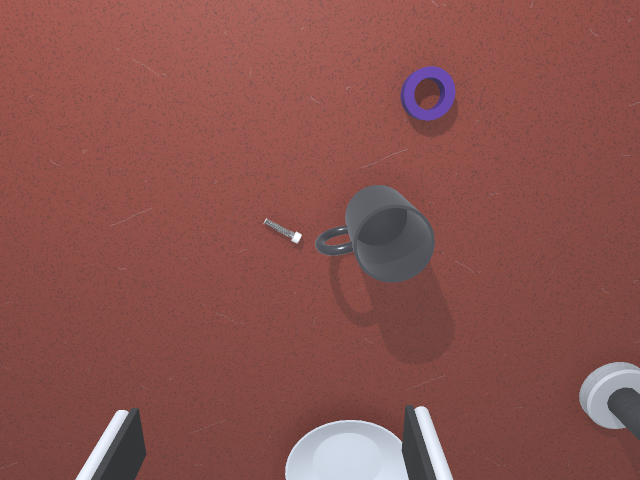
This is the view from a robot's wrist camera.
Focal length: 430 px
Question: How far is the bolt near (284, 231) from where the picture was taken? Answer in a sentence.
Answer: The depth is 49.2 centimetres.

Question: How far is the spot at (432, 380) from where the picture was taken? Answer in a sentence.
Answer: The depth is 55.9 centimetres.

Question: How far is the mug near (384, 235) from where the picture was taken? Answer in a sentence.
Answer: The depth is 49.9 centimetres.

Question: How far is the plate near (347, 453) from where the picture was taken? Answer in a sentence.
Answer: The depth is 58.6 centimetres.

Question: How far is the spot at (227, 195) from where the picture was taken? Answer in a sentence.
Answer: The depth is 48.7 centimetres.

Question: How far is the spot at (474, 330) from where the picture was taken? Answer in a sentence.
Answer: The depth is 54.0 centimetres.

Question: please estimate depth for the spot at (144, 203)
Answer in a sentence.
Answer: I'd estimate 48.9 centimetres.

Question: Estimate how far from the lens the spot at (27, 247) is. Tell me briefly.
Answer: Somewhere near 50.2 centimetres.

